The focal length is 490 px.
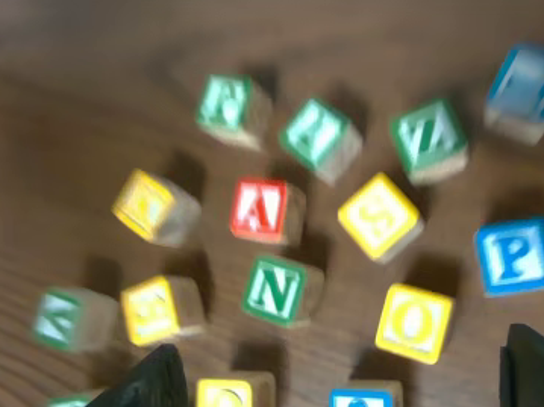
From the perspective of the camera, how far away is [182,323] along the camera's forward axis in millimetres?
277

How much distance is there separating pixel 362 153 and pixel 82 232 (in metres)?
0.199

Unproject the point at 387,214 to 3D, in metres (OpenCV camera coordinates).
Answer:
(0.056, 0.005, 0.234)

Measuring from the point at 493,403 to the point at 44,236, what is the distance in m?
0.306

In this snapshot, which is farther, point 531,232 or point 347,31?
point 347,31

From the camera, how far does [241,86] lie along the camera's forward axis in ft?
0.927

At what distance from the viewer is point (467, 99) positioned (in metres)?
0.258

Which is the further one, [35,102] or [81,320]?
[35,102]

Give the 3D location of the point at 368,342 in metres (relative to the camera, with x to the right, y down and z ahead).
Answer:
(0.052, 0.074, 0.256)

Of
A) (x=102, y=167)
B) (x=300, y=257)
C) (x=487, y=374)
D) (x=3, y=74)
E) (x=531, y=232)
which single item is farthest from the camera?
(x=3, y=74)

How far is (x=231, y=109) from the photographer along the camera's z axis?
28.3 centimetres

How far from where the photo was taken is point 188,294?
0.292 metres

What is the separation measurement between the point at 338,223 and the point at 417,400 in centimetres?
10.1

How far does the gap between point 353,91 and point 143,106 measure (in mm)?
150

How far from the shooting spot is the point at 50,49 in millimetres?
398

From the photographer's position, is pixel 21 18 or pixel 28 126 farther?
pixel 21 18

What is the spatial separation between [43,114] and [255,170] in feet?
0.612

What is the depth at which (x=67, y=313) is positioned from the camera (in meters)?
0.302

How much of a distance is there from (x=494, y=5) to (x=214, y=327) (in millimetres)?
245

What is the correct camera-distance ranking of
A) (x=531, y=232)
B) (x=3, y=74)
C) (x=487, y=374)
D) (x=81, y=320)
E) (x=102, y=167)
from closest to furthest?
(x=531, y=232)
(x=487, y=374)
(x=81, y=320)
(x=102, y=167)
(x=3, y=74)

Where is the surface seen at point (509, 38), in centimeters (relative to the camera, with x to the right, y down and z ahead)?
(13.0, -9.1, 25.4)

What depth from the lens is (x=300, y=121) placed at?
0.263 metres

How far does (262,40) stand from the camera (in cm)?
32.0
